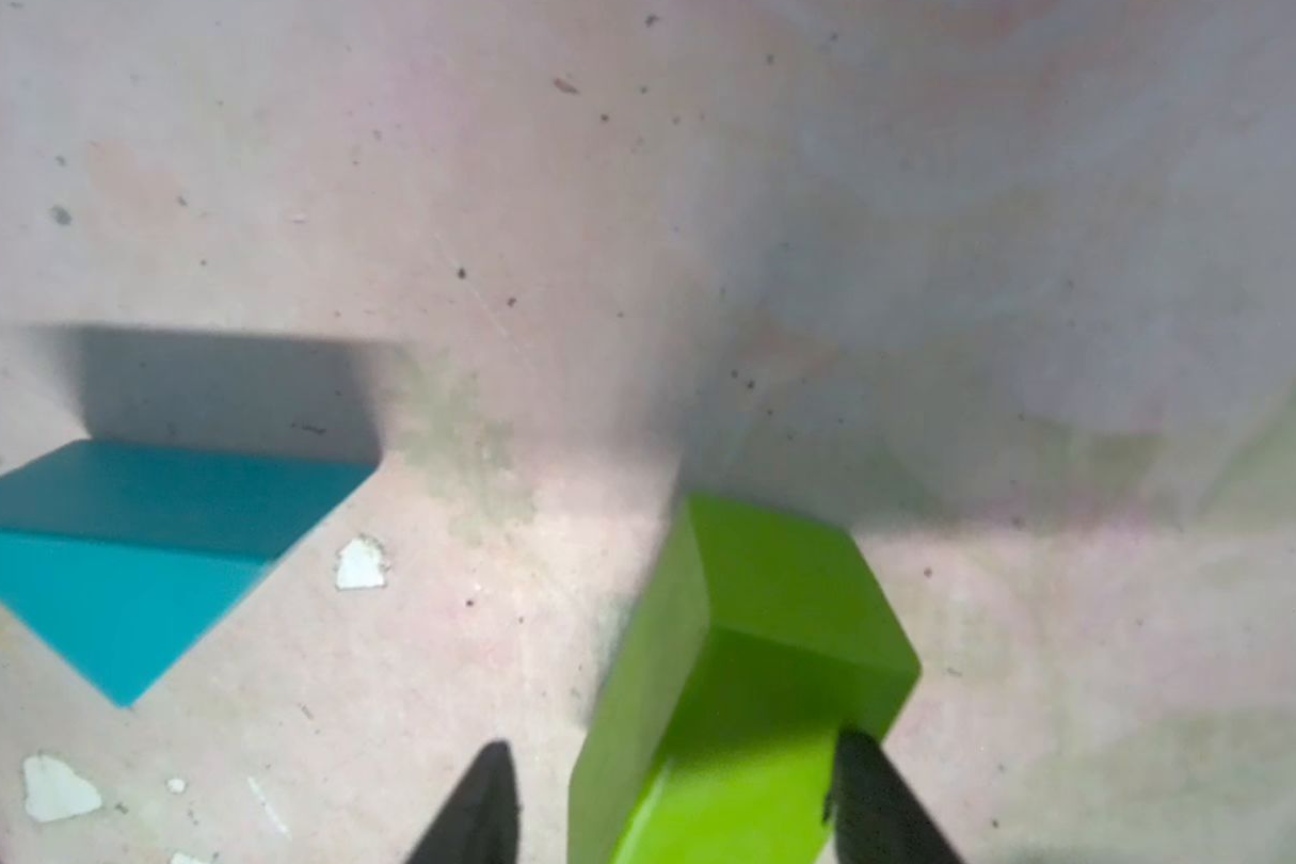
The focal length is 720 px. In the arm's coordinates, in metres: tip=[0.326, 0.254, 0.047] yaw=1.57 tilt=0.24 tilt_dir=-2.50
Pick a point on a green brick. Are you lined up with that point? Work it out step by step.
Green brick: at (768, 652)
Going straight down, the gripper lands at: (659, 759)
Gap right in the picture ≈ 0.014 m
Gap up in the picture ≈ 0.018 m
Picture right, in the arm's axes = (cos(yaw), sin(yaw)) = (cos(1.57), sin(1.57)) = (0.001, 1.000)
Picture up, in the arm's axes = (-sin(yaw), cos(yaw)) = (-1.000, 0.001)
Move = gap right * picture right + gap up * picture up = 0.014 * (0.001, 1.000) + 0.018 * (-1.000, 0.001) = (-0.018, 0.014) m
Target = tip + move = (0.326, 0.254) + (-0.018, 0.014) = (0.308, 0.268) m
Distance to move = sqrt((-0.018)^2 + 0.014^2) = 0.023 m
Lined up (within 0.02 m)? 0.023 >= 0.02, so no
